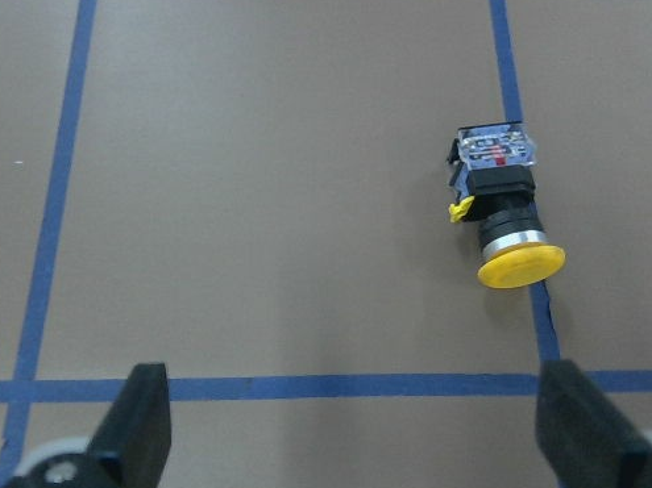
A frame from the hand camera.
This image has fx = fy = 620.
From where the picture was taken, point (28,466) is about 260 mm away.
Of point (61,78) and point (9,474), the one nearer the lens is point (9,474).
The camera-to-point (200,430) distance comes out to 270 mm.
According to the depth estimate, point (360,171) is 322 mm from the camera.
